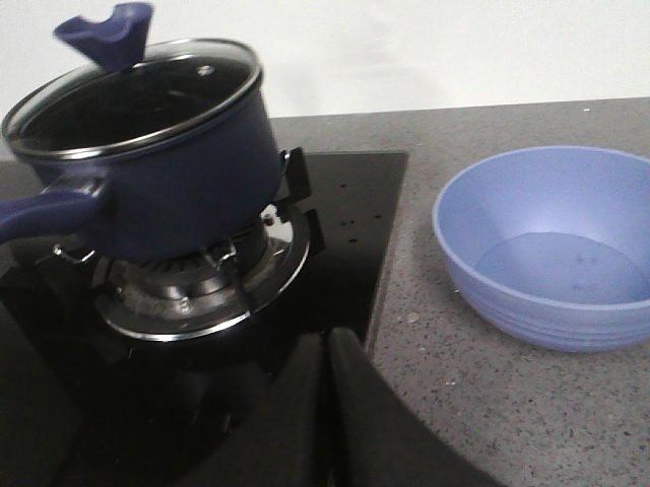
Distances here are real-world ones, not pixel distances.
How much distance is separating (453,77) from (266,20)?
0.220m

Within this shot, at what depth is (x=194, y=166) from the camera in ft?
0.952

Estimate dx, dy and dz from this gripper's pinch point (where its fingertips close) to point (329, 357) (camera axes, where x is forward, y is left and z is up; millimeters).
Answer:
(-18, 1, 7)

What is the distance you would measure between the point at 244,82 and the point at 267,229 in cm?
14.8

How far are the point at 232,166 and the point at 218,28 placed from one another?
1.124 feet

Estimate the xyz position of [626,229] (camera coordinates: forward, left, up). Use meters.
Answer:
(0.322, -0.191, 0.002)

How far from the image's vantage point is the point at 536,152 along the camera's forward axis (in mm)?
336

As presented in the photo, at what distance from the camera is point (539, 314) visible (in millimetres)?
241

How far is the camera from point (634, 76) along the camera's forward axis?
0.522 m

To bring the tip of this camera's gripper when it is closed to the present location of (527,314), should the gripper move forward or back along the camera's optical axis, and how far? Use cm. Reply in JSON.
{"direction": "forward", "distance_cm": 12.9}

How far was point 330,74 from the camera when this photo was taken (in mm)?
588

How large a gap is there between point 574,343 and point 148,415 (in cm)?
24.4

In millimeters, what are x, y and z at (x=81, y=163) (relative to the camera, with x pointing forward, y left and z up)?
(271, 134, 37)

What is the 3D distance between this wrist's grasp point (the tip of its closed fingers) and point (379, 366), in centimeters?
20.3

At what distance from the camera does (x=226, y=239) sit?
33.2 cm

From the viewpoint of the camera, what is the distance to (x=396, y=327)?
0.332m

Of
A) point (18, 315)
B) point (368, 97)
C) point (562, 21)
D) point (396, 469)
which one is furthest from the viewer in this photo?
point (368, 97)

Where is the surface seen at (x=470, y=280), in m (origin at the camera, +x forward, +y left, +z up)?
(0.262, -0.075, -0.025)

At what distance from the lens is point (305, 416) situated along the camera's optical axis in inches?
3.06

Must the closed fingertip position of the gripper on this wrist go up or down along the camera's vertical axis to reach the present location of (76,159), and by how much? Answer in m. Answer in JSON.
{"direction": "up", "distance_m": 0.071}

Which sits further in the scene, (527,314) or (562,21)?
(562,21)

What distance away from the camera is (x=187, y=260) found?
36.0cm

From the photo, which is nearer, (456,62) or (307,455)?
(307,455)

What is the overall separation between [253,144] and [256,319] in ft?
0.398

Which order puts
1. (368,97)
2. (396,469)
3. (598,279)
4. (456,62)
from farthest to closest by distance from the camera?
(368,97), (456,62), (598,279), (396,469)

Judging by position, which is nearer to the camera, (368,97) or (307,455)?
(307,455)

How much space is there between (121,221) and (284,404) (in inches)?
9.69
